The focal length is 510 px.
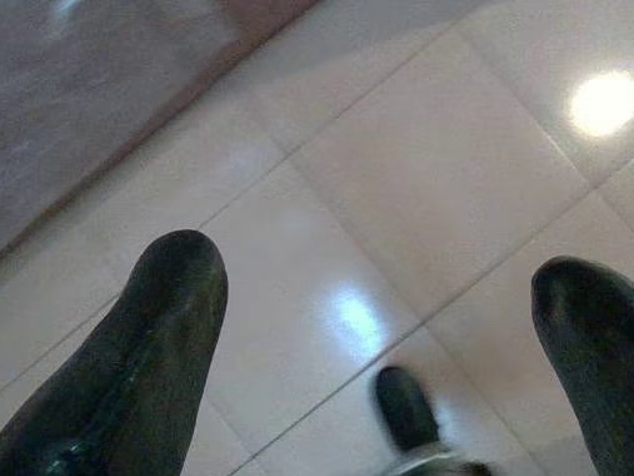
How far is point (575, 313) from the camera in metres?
0.085

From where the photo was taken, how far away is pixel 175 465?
0.080 meters

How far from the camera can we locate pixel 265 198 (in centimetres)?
70.4

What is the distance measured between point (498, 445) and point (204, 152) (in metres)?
0.556

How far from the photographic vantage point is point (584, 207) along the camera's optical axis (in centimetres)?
63.0

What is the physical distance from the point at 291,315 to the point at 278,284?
4.5 cm

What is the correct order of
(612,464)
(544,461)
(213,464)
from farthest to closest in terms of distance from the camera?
(213,464)
(544,461)
(612,464)

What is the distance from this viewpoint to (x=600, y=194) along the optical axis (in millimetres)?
629

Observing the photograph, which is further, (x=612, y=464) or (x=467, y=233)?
(x=467, y=233)

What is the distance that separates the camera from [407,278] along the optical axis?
654 millimetres

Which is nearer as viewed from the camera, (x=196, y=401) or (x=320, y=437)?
(x=196, y=401)

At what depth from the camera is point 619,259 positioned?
615mm

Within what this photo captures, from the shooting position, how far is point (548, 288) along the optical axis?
0.096 m

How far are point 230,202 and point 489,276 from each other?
36.6 centimetres

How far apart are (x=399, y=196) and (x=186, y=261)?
59.4cm

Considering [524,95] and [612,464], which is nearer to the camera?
[612,464]

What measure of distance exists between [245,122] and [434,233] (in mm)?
305

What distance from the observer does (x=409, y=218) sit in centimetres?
66.2

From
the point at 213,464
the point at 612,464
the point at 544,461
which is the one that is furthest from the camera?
the point at 213,464

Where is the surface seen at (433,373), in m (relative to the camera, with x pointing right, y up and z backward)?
(0.151, -0.176, -0.634)

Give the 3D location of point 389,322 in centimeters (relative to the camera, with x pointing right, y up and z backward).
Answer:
(9.6, -11.2, -65.2)

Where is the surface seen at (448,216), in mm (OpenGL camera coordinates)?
(174, 28, -654)

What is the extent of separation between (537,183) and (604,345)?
24.69 inches
